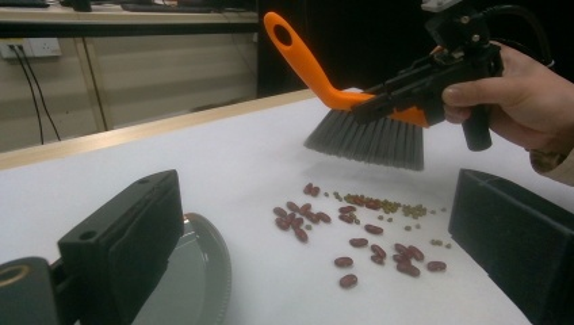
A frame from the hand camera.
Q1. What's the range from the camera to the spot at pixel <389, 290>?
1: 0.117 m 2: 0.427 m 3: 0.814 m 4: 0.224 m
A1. 4

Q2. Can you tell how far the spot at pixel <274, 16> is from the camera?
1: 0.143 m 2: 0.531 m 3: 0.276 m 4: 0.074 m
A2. 3

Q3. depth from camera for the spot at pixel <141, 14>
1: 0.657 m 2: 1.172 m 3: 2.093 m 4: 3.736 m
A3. 2

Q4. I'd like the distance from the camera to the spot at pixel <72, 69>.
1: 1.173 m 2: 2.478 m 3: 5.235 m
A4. 1

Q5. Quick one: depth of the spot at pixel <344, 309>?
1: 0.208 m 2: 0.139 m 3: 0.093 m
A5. 1

